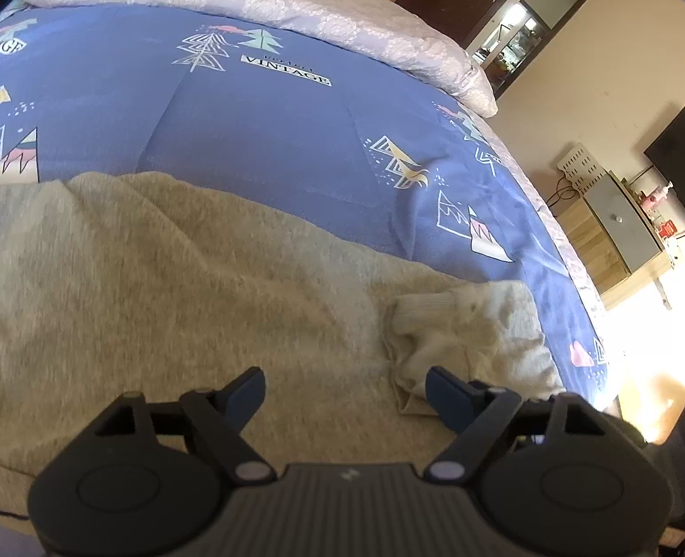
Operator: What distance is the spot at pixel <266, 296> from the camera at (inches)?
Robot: 7.1 inches
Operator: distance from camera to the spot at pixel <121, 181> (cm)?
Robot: 15.7 centimetres
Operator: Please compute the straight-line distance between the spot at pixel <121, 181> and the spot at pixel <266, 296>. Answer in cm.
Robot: 11.5 centimetres
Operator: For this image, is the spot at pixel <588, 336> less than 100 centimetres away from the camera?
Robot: yes
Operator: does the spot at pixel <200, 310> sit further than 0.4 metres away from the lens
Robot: no
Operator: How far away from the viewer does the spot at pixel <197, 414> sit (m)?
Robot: 0.078 metres
